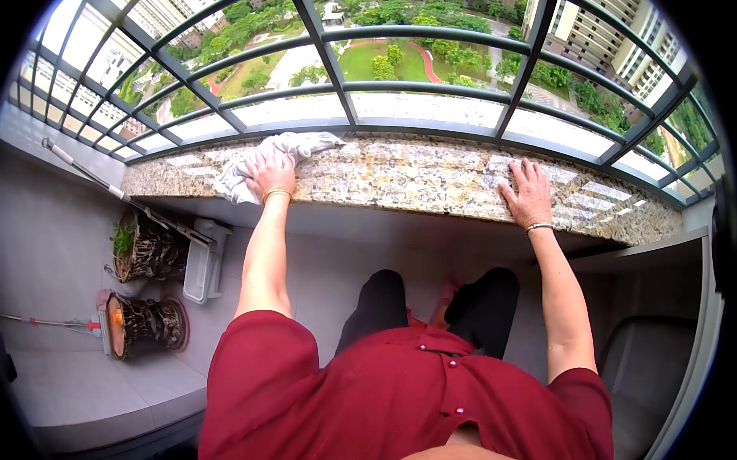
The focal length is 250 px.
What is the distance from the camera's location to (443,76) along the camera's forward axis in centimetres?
773.2

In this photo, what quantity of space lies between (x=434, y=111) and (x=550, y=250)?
14.86 inches

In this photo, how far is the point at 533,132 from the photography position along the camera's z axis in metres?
0.441

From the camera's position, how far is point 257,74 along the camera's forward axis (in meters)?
7.757

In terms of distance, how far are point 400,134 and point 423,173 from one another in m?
0.104

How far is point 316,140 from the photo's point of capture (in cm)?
51.3

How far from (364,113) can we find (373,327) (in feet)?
1.692

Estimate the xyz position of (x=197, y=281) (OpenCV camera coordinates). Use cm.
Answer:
(-95.3, 28.1, 111.0)

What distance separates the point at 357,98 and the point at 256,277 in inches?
18.27

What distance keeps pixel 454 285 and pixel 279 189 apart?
32.31 inches

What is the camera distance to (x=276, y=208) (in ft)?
1.416

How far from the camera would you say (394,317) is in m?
0.629

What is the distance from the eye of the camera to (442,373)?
0.736ft

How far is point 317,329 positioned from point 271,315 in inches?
36.43

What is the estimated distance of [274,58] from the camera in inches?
323.53

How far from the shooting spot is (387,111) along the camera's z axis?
51.5 centimetres

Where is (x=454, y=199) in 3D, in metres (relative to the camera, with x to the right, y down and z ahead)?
(0.165, -0.058, 0.451)

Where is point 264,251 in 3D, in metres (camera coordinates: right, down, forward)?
(-0.155, 0.032, 0.344)
